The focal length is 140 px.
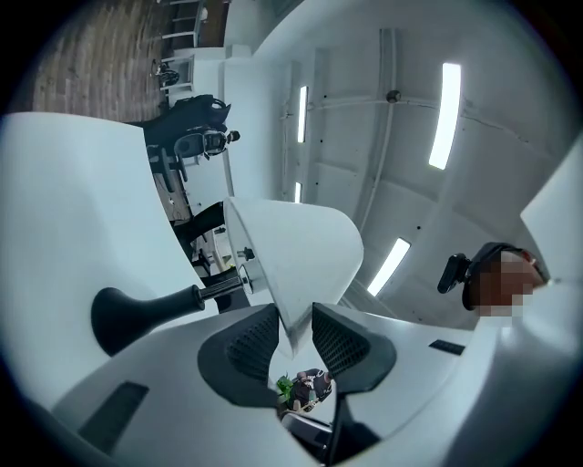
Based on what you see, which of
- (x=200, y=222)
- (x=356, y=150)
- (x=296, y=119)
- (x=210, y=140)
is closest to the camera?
(x=200, y=222)

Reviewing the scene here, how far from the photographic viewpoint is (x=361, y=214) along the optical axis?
2.738m

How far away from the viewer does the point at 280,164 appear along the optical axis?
3986 millimetres

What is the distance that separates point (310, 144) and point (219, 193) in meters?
2.748

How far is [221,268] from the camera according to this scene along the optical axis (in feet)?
5.863

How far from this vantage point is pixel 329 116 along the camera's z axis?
8.135 feet

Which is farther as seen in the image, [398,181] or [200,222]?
[398,181]

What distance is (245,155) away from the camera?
3365 mm

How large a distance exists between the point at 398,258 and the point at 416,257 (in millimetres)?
911

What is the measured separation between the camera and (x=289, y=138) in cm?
335.2

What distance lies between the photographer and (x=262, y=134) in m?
3.268

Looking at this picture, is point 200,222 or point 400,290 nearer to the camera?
point 200,222

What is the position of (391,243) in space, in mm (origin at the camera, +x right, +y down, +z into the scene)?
(1936, 159, 2398)

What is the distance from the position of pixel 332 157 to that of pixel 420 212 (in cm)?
213.8

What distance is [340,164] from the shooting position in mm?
2770

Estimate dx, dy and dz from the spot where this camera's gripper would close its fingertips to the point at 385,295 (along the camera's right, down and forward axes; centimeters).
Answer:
(214.5, 134.8, 261.0)

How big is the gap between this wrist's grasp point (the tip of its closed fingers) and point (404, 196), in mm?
2745

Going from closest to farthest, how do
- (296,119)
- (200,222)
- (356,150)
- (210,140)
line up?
(200,222)
(210,140)
(356,150)
(296,119)

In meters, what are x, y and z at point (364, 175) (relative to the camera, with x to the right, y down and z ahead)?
(1.309, -1.092, 2.252)

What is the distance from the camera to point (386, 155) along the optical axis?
1.948 metres

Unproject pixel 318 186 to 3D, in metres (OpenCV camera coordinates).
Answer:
(0.665, -1.295, 3.528)

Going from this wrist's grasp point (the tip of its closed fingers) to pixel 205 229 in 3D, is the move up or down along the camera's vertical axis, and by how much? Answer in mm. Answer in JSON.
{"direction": "up", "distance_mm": 105}

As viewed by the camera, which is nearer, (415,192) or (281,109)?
(415,192)

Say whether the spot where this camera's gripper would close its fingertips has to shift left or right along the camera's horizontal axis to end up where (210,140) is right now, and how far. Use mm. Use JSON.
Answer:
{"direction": "left", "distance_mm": 1226}

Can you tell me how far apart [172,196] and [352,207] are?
372.8cm

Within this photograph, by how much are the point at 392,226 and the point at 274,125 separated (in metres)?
3.907

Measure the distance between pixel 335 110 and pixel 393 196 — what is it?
218.2 centimetres
